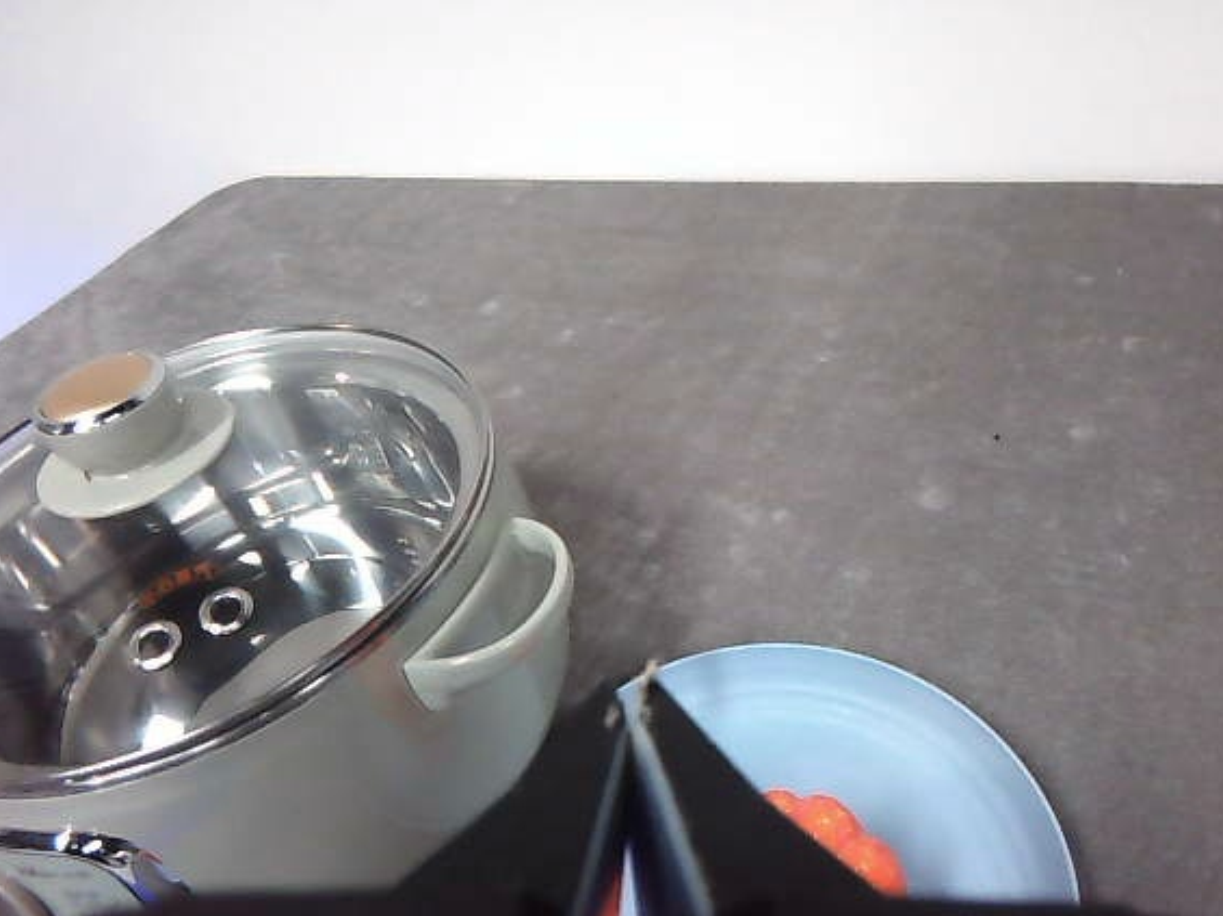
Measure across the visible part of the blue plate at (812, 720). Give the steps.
Physical span ≈ 15.5 cm
Edges: (722, 650), (1076, 895)
Span in pixels = √((1076 - 722)² + (895 - 650)²) = 431 px
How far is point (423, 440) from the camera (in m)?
0.424
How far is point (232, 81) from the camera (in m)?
0.934
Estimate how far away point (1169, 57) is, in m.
0.614
